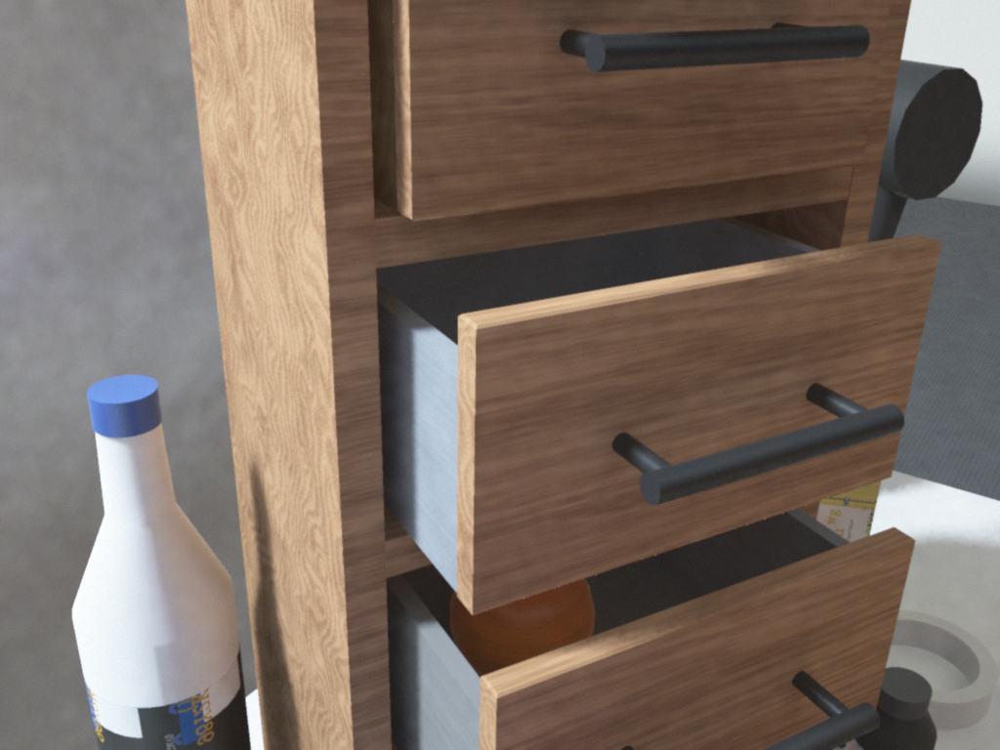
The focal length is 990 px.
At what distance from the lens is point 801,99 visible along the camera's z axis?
38.7 centimetres

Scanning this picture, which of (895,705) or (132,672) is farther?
(895,705)

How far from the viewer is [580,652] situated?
35.7 cm

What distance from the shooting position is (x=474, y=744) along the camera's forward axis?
0.370 m

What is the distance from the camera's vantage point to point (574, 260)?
523 millimetres

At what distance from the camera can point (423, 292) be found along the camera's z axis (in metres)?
0.485

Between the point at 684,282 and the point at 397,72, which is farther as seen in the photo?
the point at 684,282

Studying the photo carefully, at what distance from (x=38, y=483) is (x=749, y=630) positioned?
2.051ft

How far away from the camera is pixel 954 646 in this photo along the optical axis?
0.732 meters

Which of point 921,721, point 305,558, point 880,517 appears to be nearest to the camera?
point 305,558

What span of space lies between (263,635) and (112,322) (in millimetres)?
383

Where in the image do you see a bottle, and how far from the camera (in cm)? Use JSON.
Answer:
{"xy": [153, 597], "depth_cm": 45.9}

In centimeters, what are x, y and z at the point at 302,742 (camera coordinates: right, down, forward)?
(-10.2, 18.9, 50.9)

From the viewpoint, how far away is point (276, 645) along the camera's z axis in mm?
520

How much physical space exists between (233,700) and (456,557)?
8.78 inches

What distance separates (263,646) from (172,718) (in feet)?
0.266

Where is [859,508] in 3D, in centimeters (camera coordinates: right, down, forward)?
(25.3, 9.4, 69.6)

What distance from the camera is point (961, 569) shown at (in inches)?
33.29
